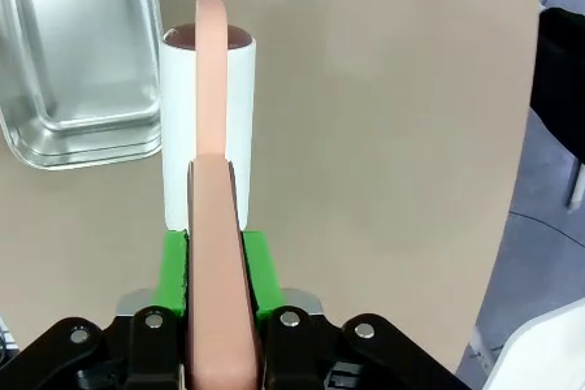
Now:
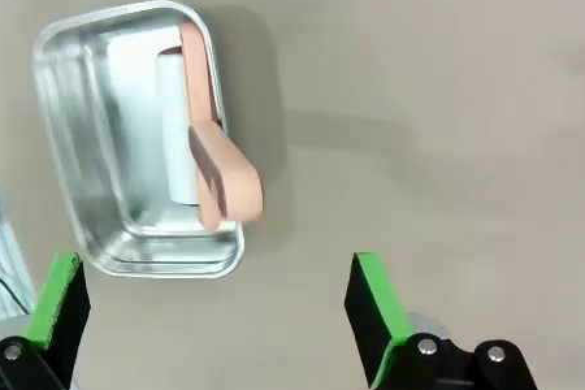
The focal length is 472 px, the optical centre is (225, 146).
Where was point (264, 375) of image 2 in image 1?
hidden
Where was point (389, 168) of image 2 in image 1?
[289, 51]
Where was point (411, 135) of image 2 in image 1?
[309, 23]
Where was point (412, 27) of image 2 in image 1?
out of view
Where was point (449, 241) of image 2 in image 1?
[341, 114]
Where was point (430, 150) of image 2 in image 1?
[325, 35]
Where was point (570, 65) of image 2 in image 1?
out of view
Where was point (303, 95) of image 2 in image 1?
out of view
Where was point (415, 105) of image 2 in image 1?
out of view
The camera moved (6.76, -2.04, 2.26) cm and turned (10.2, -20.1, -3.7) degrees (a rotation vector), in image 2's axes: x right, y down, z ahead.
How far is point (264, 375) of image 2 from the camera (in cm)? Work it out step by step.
In image 1: hidden, so can't triangulate
Estimated depth ~ 40.3 cm
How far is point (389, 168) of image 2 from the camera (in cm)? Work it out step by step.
In image 1: (289, 51)
Lens distortion: too large to triangulate
Estimated depth ~ 32.3 cm
